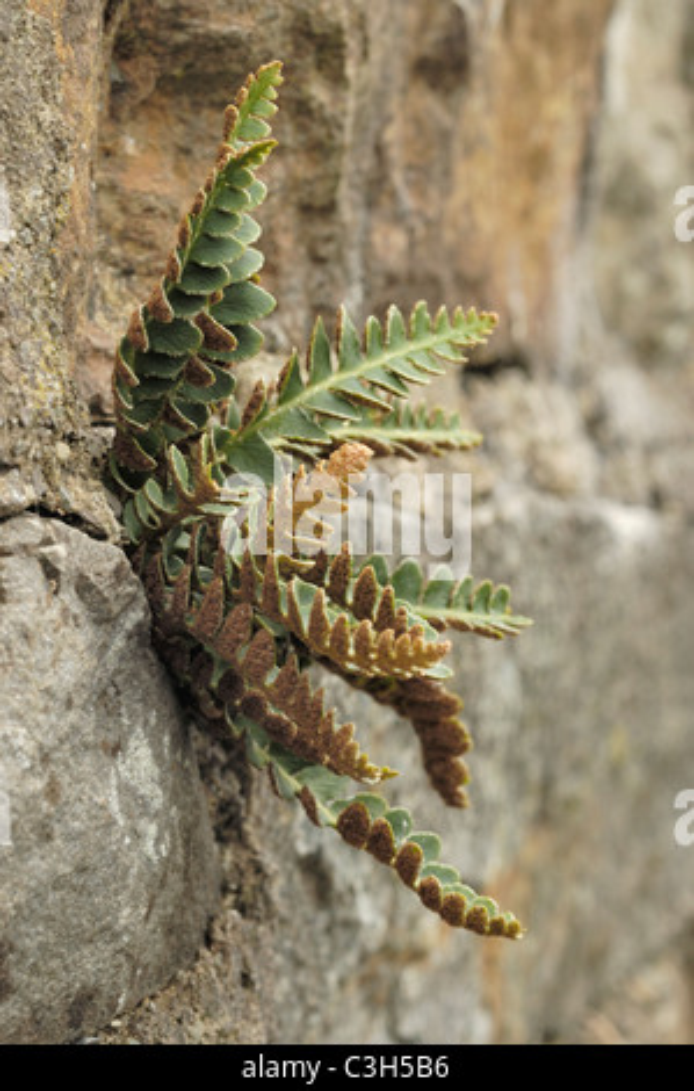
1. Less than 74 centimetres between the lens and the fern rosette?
Yep.
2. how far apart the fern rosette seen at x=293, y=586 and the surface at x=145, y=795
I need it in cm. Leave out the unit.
4.6
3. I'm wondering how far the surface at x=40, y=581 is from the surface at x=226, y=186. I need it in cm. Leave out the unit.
6.9
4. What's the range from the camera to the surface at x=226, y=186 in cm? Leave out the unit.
31.2
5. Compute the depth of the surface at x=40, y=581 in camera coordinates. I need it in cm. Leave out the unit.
30.7
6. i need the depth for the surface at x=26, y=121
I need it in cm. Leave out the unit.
31.4
